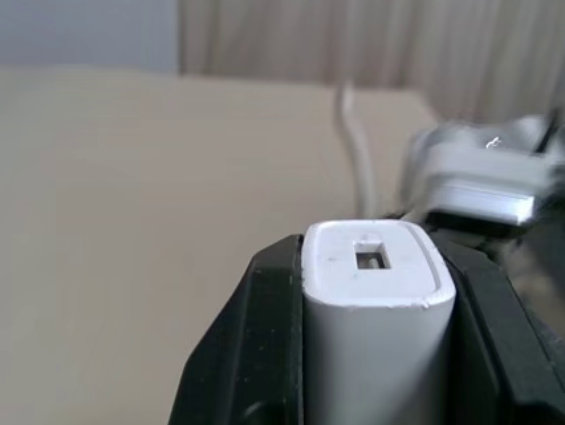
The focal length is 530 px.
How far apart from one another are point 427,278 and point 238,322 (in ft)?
0.09

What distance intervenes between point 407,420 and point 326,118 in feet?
1.79

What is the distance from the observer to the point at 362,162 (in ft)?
1.65

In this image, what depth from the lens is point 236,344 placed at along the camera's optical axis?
66mm

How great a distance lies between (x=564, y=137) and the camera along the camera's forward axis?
0.30 metres

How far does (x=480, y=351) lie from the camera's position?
0.06 m

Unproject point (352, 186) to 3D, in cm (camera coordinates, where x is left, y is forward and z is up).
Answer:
(-6.1, 45.8, 2.3)

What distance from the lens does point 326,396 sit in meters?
0.07

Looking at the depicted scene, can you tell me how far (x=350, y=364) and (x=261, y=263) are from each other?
0.83 inches

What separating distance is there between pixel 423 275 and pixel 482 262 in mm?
12

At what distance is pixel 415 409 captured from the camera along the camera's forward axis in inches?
2.90

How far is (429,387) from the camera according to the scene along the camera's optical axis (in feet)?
0.24

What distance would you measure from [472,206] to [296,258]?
0.452ft

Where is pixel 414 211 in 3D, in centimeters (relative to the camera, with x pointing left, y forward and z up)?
(-5.6, 21.8, 0.0)

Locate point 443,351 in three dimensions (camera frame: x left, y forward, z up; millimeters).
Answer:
(-22, 72, -19)

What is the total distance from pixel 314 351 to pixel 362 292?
0.035 ft

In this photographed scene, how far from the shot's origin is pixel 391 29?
126.9 centimetres

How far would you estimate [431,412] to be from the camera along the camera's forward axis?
2.92 inches
